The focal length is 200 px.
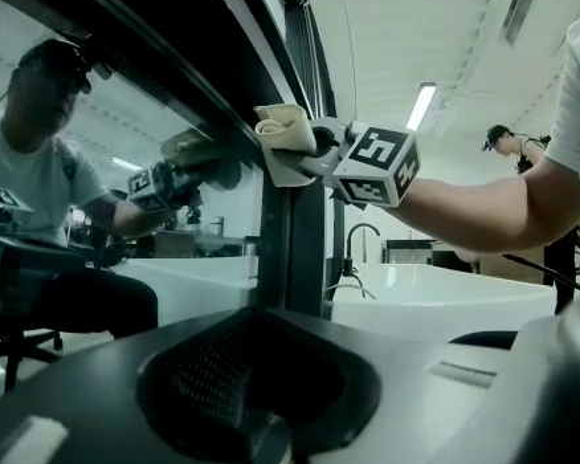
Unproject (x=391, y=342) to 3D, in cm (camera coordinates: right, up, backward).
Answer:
(4.1, -4.4, -7.3)

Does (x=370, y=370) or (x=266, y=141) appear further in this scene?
(x=266, y=141)

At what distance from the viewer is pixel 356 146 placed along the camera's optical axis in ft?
0.705

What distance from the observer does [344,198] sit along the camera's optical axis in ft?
0.859

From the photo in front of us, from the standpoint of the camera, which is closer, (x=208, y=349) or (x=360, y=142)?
(x=208, y=349)

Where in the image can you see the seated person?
(28, 158)

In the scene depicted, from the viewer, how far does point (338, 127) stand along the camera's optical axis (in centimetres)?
25.9

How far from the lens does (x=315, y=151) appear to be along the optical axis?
27.7 cm

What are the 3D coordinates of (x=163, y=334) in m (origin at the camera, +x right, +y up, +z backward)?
(-0.050, -0.044, -0.068)

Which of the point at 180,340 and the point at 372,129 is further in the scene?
the point at 372,129

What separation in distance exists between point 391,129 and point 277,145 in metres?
0.143

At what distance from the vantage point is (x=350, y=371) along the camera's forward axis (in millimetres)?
58

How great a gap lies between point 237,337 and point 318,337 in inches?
1.69

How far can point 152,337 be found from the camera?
0.212 feet

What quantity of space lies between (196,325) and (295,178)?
0.973 ft

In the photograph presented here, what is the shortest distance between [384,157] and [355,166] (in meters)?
0.031

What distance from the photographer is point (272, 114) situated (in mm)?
236

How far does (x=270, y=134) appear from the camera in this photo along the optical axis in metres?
0.239

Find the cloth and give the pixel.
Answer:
(285, 129)
